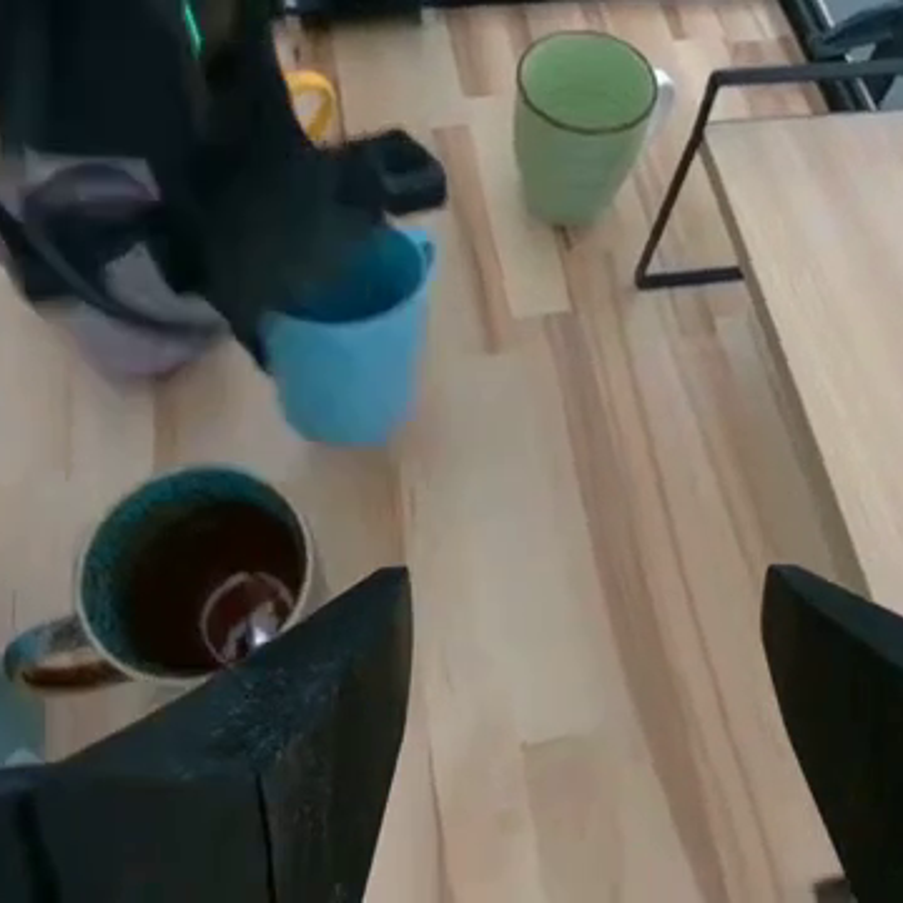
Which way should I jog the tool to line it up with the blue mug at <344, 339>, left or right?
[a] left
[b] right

a

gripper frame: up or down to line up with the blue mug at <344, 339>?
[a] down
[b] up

a

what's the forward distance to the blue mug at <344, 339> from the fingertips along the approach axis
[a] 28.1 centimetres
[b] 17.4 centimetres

a

